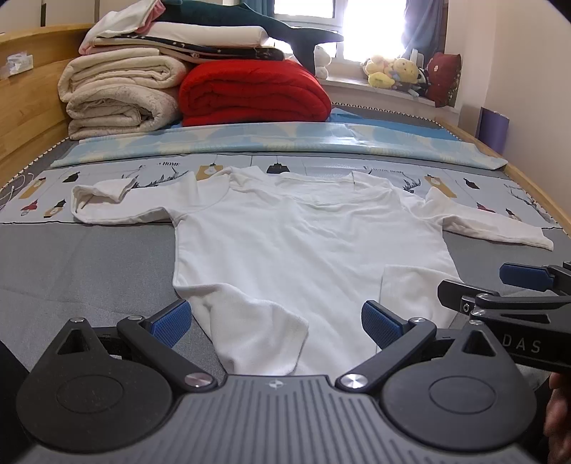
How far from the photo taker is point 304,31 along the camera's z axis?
851 mm

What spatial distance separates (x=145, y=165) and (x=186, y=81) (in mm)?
403

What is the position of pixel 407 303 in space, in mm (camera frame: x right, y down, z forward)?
(160, 80, 294)

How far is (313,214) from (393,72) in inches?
55.27

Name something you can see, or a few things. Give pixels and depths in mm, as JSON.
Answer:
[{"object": "small white long-sleeved bodysuit", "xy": [307, 243], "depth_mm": 415}, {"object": "red blanket", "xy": [253, 93], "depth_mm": 847}, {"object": "light blue mat", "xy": [286, 143], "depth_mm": 759}]

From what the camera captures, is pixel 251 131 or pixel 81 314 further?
pixel 251 131

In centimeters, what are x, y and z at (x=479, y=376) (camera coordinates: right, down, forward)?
(5.6, 3.8, 5.0)

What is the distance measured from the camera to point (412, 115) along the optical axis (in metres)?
1.36

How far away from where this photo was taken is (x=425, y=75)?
4.190 feet

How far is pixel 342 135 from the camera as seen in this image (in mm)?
868

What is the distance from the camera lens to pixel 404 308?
289mm

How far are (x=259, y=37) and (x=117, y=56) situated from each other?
1.900 feet

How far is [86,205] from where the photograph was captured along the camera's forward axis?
1.604 feet

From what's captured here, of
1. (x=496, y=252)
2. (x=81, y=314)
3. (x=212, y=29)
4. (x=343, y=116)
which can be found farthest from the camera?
(x=343, y=116)

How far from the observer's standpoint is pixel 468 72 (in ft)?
3.63

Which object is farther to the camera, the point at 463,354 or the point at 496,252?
the point at 496,252

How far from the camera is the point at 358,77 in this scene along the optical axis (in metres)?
1.75

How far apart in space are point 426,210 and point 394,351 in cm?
53.1
